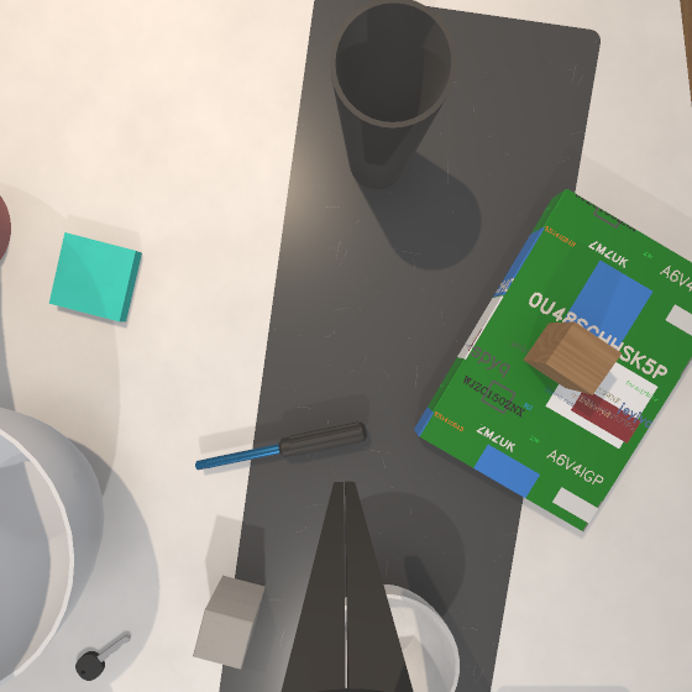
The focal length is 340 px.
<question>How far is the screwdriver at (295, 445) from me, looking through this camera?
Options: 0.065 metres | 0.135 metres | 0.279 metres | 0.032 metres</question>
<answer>0.279 metres</answer>
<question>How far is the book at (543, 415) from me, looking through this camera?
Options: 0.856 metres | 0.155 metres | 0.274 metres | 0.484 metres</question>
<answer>0.274 metres</answer>
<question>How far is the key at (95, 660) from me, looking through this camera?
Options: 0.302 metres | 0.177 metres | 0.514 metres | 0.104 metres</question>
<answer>0.302 metres</answer>
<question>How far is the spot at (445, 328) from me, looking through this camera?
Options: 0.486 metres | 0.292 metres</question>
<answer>0.292 metres</answer>
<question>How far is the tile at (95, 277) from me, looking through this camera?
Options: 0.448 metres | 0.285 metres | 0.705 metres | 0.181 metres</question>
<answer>0.285 metres</answer>
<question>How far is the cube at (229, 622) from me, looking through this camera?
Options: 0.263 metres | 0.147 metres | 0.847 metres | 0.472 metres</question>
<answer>0.263 metres</answer>
